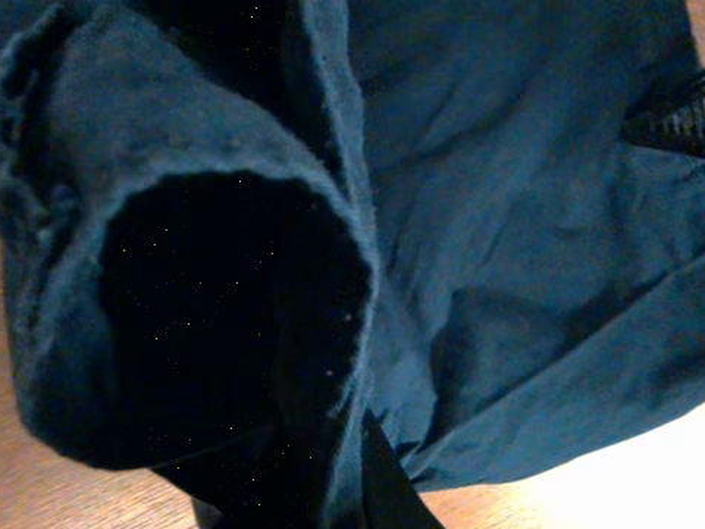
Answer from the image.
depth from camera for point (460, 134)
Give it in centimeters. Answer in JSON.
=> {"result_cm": 25.1}
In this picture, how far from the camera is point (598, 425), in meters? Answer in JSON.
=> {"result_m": 0.245}
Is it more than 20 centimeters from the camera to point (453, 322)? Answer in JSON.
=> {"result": true}
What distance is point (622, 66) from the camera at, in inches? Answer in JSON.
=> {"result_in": 10.8}
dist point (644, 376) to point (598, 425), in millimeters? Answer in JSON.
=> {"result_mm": 37}
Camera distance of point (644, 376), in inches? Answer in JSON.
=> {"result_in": 10.0}
